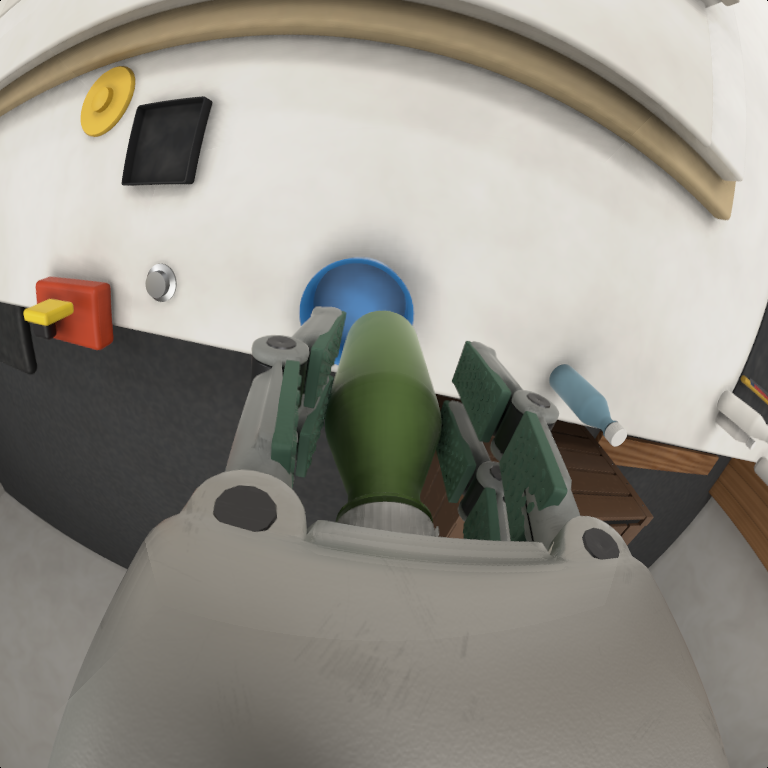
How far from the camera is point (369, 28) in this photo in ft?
0.68

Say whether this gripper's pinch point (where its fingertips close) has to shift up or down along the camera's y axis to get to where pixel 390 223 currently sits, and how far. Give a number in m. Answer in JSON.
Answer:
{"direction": "up", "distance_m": 0.193}

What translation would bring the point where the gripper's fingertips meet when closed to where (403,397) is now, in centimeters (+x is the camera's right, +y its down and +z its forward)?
(0.3, 0.0, -0.6)

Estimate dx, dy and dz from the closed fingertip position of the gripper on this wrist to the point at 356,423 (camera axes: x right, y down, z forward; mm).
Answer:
(-14, 9, -13)

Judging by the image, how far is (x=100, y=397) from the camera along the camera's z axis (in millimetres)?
1360

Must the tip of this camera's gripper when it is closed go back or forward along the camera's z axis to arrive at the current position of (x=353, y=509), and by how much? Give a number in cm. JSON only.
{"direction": "back", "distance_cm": 4.3}

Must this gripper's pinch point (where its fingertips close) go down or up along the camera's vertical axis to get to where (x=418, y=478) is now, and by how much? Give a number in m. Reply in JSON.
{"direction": "down", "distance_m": 0.026}

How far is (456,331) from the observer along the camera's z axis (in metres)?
0.41

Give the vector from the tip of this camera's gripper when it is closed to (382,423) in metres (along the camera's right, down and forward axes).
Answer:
(-0.004, 0.009, -0.016)

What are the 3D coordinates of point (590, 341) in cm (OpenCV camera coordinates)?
(30.6, -6.3, 41.6)

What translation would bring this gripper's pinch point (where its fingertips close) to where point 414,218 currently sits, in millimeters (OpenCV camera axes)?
(32, -199, 220)

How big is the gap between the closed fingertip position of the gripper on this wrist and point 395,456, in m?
0.03

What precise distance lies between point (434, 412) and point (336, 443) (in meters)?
0.04

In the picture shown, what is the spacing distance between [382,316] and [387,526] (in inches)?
6.02

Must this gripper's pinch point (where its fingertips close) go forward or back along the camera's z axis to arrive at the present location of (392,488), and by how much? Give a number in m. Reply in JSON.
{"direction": "back", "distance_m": 0.035}

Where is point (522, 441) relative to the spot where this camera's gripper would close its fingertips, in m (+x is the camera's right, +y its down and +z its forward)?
(0.033, 0.010, -0.047)

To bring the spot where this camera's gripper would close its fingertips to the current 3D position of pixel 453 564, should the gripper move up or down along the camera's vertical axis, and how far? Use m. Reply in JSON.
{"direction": "down", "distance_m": 0.017}

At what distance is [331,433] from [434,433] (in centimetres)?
4.1

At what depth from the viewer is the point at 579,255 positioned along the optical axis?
36.0 centimetres

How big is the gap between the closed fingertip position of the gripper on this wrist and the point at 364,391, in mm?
12
